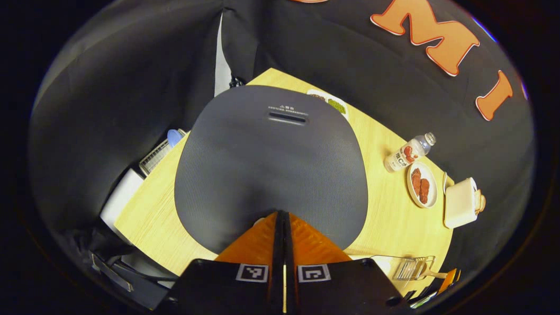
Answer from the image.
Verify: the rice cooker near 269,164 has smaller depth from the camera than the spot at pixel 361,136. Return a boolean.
True

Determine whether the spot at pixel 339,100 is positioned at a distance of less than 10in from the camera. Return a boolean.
False

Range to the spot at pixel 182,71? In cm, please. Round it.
Approximately 63cm.

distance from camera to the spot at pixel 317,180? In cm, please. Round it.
Approximately 17cm.

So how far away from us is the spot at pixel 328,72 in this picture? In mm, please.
Approximately 575mm.

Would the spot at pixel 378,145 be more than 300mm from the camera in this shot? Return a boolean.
True

